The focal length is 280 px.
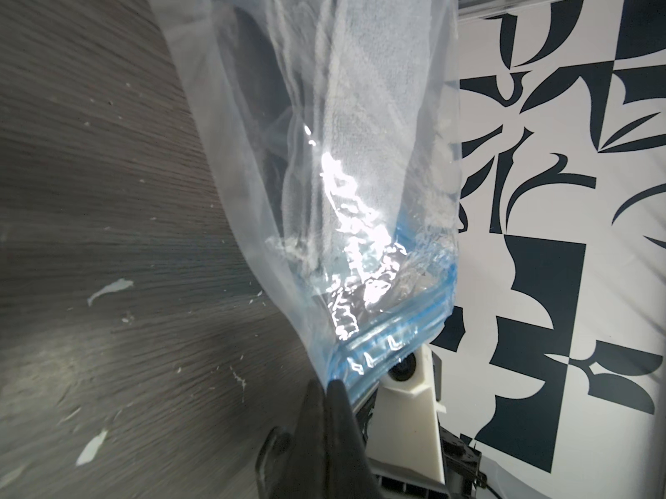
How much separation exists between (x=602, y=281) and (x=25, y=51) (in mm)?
761

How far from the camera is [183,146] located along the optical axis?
12.4 centimetres

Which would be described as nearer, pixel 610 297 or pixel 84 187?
pixel 84 187

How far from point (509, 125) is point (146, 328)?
0.738 m

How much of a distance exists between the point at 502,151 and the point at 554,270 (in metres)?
0.254

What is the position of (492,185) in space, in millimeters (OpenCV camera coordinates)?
(350, -133, 631)

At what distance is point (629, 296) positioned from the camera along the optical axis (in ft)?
1.730

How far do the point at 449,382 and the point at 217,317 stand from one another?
0.652 m

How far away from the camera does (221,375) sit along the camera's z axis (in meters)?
0.166

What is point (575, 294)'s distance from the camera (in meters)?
0.563

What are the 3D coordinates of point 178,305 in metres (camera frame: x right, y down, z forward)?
(-0.076, 0.026, 0.135)

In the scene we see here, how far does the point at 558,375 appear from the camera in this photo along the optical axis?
57.2 centimetres

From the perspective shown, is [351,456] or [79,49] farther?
[79,49]

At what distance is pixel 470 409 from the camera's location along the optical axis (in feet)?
2.103

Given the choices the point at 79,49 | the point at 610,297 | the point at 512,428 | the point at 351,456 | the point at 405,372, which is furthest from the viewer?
the point at 512,428

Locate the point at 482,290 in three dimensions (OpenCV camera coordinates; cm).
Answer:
(32.7, 8.4, 63.6)

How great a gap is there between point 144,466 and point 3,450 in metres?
0.059

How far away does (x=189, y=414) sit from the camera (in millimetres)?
150

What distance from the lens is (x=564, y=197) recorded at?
574 millimetres

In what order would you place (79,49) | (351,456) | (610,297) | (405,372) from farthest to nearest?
(610,297) → (405,372) → (79,49) → (351,456)

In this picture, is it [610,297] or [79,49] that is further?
[610,297]

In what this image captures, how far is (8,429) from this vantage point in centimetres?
8.8

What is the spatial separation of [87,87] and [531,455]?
32.19 inches
